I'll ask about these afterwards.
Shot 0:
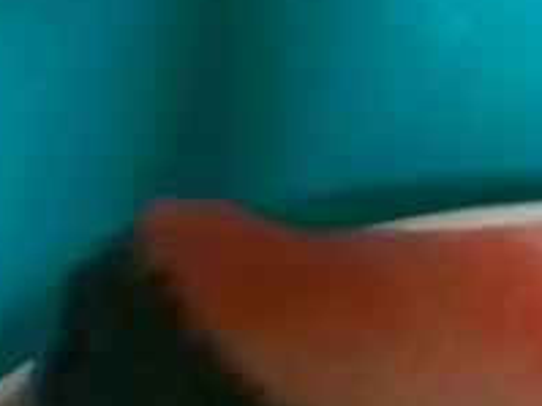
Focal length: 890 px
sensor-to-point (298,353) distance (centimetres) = 8.6
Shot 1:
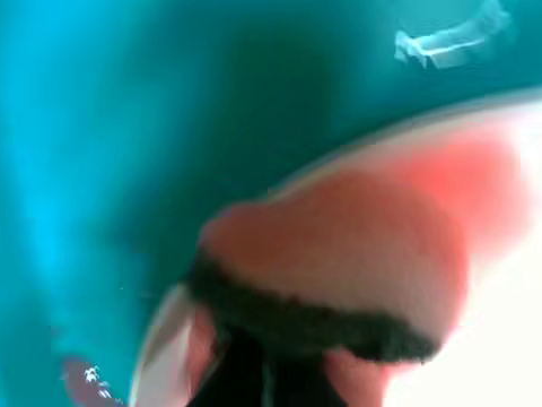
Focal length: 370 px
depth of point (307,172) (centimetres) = 9.0
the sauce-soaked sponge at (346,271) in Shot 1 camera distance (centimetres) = 9.0
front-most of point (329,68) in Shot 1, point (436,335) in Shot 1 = point (329,68) in Shot 1
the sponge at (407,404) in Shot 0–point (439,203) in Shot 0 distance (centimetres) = 2.0
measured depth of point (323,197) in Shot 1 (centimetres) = 9.0
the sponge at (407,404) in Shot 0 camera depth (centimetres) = 8.8
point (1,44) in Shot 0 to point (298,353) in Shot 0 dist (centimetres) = 4.4
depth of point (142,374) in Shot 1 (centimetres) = 11.5
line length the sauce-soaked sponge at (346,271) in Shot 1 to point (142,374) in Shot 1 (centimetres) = 7.4
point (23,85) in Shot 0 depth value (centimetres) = 9.1
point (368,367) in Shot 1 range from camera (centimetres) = 9.7
